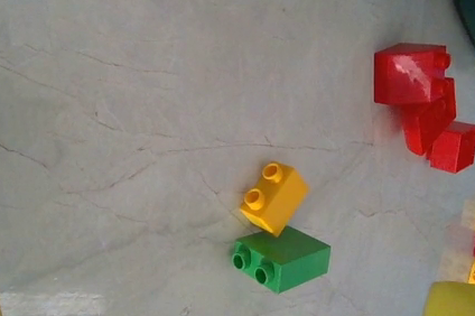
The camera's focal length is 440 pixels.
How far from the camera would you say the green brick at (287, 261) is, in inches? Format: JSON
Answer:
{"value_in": 8.1}
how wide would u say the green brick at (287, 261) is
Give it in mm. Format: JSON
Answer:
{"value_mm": 42}
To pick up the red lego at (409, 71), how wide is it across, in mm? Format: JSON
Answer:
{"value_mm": 40}
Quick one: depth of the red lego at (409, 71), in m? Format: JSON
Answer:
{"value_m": 0.260}
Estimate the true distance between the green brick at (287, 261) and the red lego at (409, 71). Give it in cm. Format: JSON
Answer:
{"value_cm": 13.9}
